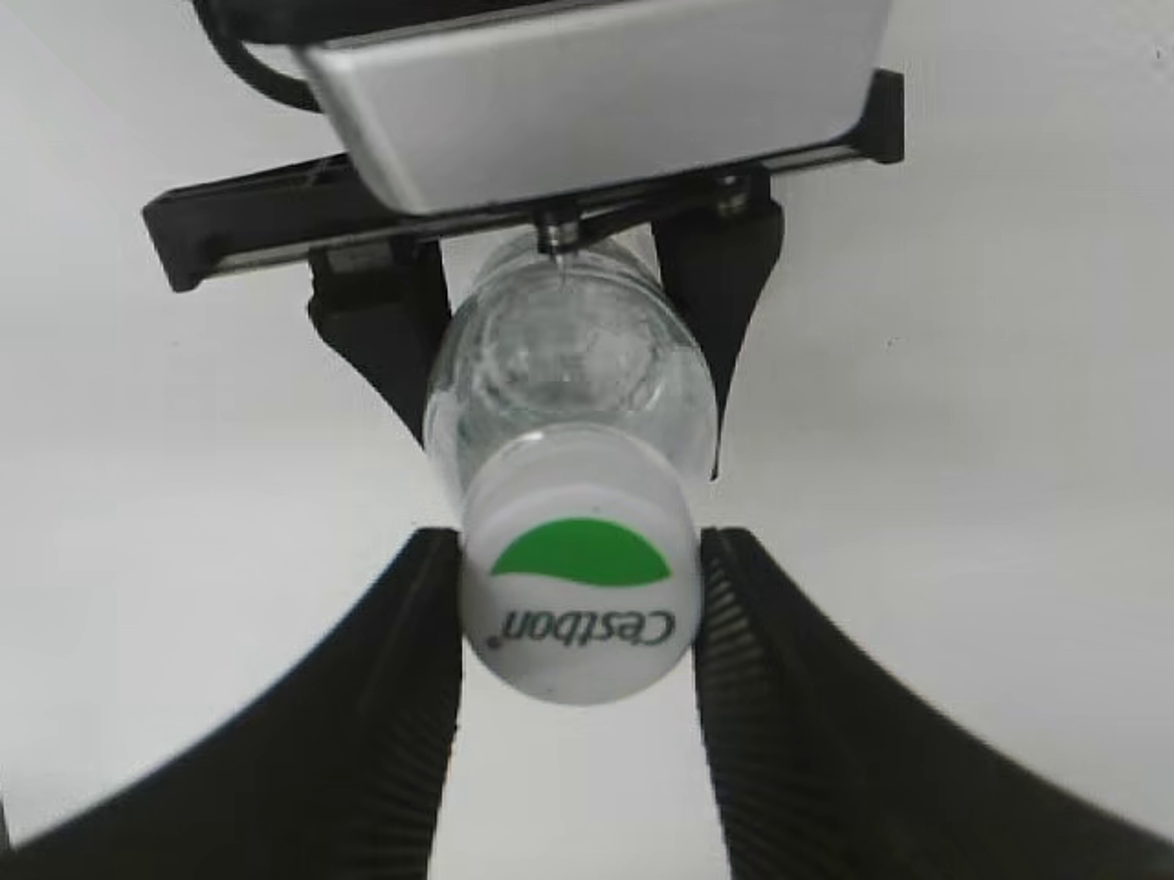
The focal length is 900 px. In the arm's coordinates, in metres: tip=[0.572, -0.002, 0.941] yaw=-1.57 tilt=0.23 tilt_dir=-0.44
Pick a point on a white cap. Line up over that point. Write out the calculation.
White cap: pixel (578, 598)
Going straight down, the gripper lands at: (582, 595)
Offset right in the image: about -0.001 m
Offset up in the image: about 0.005 m
Image right, in the arm's axes = (cos(yaw), sin(yaw)) = (cos(-1.57), sin(-1.57)) = (0.001, -1.000)
Image up, in the arm's axes = (-sin(yaw), cos(yaw)) = (1.000, 0.001)
Move = offset right * image right + offset up * image up = -0.001 * (0.001, -1.000) + 0.005 * (1.000, 0.001) = (0.005, 0.001) m
New position = tip + move = (0.572, -0.002) + (0.005, 0.001) = (0.577, -0.001) m
Distance to move = sqrt(0.005^2 + 0.001^2) = 0.005 m
Already lined up (within 0.02 m)? 0.005 < 0.02, so yes
